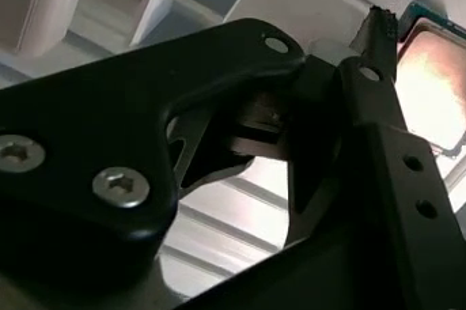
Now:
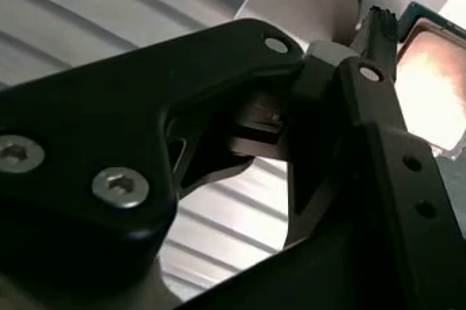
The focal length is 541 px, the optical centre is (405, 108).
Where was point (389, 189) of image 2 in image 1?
on the gripper
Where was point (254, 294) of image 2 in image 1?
on the gripper
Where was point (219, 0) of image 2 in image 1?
hidden
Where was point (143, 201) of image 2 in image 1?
on the gripper
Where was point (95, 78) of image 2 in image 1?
on the gripper
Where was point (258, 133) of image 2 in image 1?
on the gripper
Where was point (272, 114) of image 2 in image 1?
on the gripper
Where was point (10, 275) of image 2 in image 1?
on the gripper
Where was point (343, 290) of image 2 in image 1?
on the gripper
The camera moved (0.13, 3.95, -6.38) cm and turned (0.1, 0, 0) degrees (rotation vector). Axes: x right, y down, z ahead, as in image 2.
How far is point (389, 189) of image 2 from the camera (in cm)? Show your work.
In image 1: it moves with the camera, so can't triangulate
Estimated depth ≈ 8.2 cm
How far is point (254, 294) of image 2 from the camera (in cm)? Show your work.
In image 1: it moves with the camera, so can't triangulate
Estimated depth ≈ 6.5 cm
